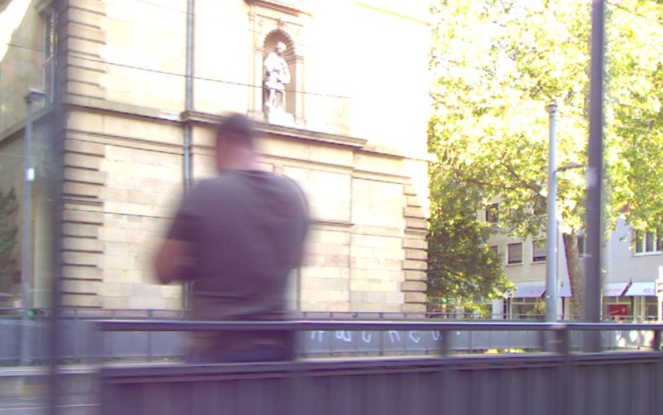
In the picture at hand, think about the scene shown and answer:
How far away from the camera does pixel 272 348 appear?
2429 mm

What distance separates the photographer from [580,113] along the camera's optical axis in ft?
12.5

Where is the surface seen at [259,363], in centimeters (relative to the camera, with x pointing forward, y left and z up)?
(233, 23, -48)

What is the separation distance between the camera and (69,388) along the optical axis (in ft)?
33.4

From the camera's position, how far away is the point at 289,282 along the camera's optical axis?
2.41 m

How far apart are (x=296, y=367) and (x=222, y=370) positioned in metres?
0.26

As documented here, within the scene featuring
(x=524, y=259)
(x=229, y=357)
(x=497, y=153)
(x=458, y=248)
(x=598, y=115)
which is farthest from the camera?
(x=524, y=259)

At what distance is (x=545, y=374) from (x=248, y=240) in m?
1.58

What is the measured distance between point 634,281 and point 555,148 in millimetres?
24149

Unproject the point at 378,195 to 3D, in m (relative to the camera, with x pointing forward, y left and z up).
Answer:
(24.97, -1.45, 0.33)

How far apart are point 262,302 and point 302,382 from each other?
0.31 meters

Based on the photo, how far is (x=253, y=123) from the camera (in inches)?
100.0

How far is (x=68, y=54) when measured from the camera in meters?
2.03

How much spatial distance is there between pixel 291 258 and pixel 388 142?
2293cm

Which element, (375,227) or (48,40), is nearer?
(48,40)

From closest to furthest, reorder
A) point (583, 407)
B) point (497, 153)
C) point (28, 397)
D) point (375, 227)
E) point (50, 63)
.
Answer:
point (50, 63)
point (583, 407)
point (28, 397)
point (375, 227)
point (497, 153)

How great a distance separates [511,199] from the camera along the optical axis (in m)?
35.6

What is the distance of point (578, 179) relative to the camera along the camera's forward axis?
3.81 meters

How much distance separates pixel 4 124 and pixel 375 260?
12.3 meters

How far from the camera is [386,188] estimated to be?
25.2m

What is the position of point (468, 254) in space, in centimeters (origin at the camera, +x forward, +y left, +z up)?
(3898, -685, -237)

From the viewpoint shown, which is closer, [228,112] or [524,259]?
[228,112]

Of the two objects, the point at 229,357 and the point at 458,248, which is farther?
the point at 458,248
